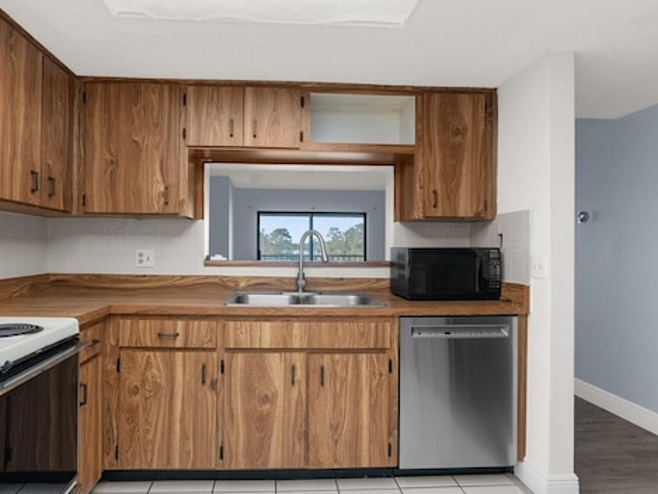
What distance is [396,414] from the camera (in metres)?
2.30

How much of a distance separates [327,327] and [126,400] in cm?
103

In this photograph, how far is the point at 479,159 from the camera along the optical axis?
273 centimetres

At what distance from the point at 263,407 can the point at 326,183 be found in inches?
57.0

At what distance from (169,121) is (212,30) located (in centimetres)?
72

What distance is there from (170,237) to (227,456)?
1339 millimetres

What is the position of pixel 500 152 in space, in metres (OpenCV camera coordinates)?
(0.96, -0.54, 2.70)

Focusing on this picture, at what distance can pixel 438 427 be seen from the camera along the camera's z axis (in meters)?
2.33

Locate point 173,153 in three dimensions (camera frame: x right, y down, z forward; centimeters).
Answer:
(-87, -52, 253)

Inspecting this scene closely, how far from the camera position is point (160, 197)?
8.29 ft

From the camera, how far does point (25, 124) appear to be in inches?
78.4

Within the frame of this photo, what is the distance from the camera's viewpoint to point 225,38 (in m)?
2.04

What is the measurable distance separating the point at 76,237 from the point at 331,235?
1591mm

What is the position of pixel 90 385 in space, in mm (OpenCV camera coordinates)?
(-1071, 620, 2014)

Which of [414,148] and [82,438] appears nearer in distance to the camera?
[82,438]

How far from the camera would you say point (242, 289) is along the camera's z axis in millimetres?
2845

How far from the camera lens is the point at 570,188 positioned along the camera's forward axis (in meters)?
2.25

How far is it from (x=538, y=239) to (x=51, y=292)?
2666 millimetres

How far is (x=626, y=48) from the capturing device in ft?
7.44

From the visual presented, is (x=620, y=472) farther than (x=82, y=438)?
Yes
